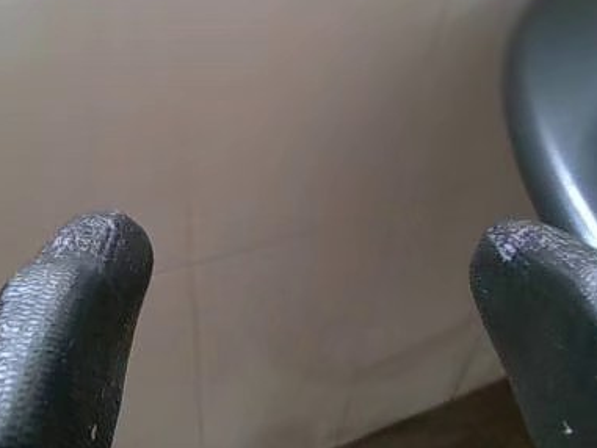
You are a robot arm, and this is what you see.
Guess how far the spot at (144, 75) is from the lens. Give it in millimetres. About 344 millimetres.
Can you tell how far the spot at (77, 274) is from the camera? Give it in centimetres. 8 centimetres, roughly.
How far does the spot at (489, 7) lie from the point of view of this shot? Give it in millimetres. The camera is 428 millimetres from the spot at (489, 7).
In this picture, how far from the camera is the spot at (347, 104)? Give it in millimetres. 432 millimetres or so.
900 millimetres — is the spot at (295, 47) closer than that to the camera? yes
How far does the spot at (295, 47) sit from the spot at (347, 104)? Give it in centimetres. Approximately 7 centimetres.
